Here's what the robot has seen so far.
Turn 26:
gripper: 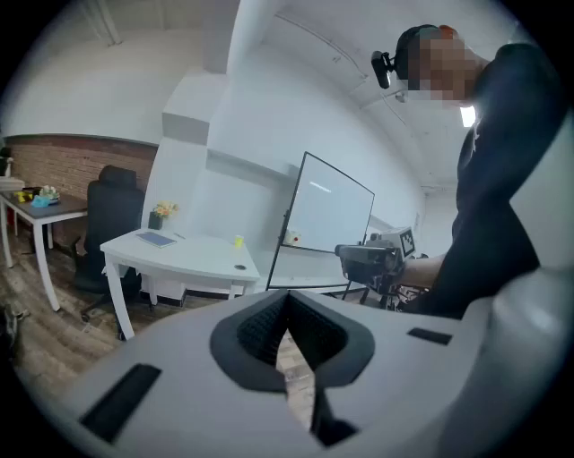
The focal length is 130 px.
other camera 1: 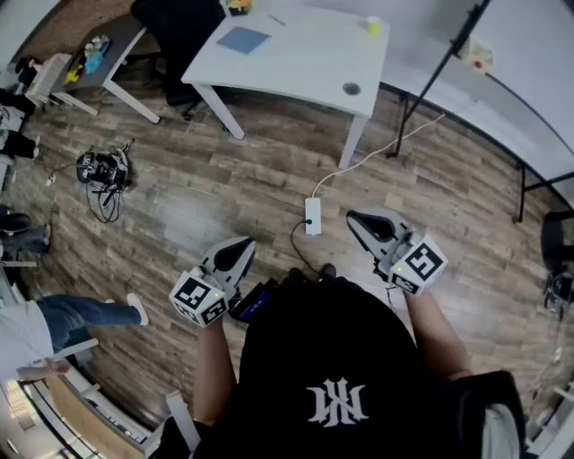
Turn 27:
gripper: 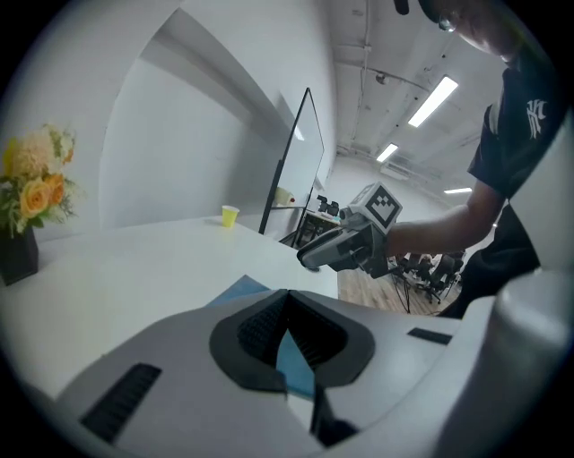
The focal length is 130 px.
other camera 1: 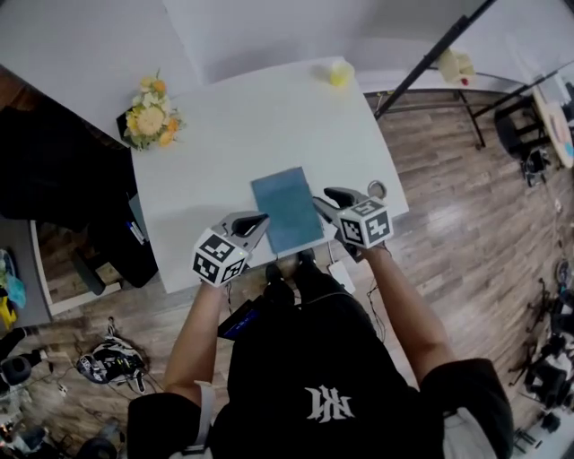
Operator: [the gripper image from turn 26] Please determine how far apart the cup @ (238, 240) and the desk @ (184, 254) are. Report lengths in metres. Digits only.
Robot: 0.44
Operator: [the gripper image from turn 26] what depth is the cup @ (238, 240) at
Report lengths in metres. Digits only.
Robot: 1.00
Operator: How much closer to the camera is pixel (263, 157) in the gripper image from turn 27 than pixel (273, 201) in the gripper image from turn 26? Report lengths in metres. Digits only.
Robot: 0.32
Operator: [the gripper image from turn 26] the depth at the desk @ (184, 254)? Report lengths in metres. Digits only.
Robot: 0.60
